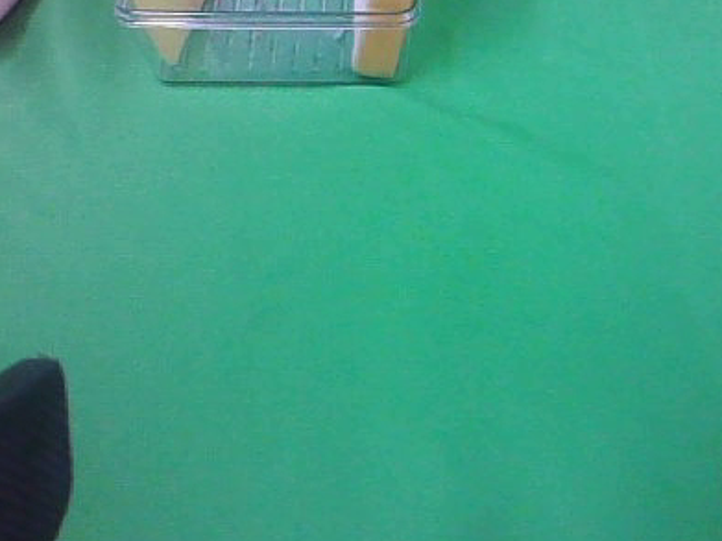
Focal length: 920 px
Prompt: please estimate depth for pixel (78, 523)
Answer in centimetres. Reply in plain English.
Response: Measured from the camera, pixel (78, 523) is 33.5 cm away.

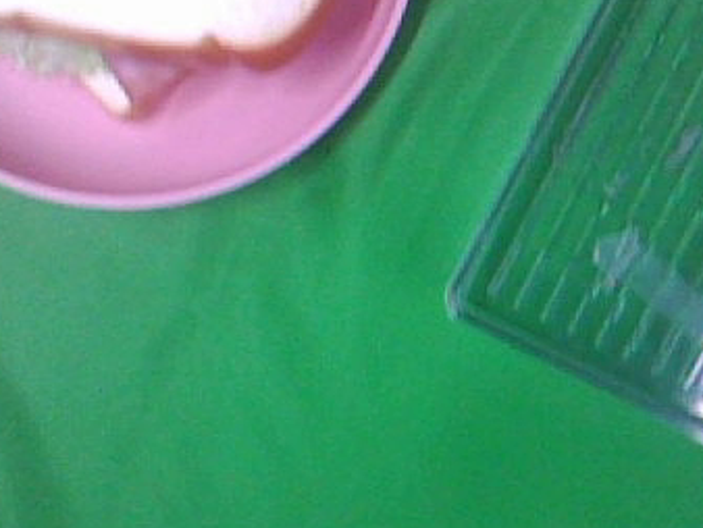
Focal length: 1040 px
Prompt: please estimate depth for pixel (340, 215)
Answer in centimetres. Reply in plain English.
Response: Measured from the camera, pixel (340, 215) is 38.6 cm away.

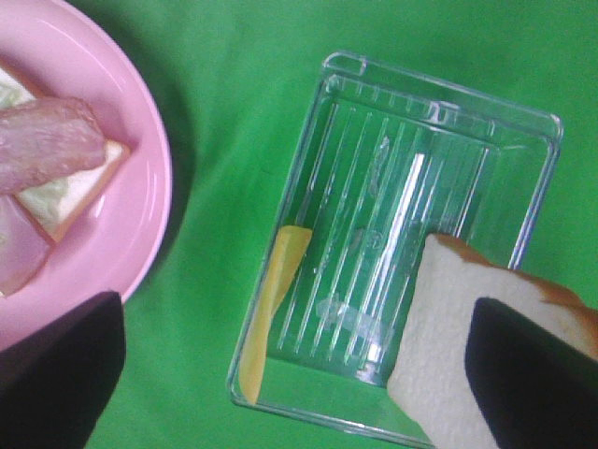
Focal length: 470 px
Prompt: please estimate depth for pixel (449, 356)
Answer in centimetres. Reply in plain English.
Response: Measured from the camera, pixel (449, 356) is 24.7 cm away.

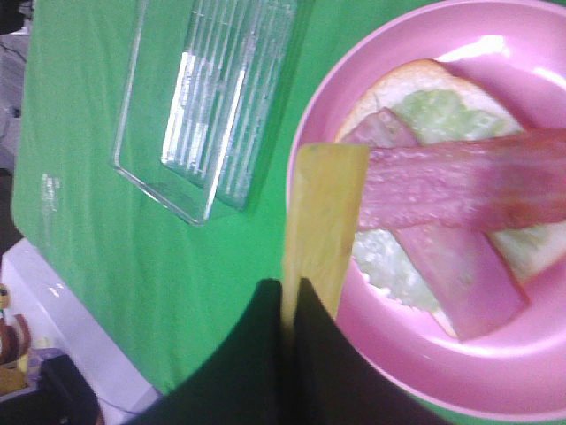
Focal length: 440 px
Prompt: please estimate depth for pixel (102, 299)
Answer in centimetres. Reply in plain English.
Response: Measured from the camera, pixel (102, 299) is 51.0 cm away.

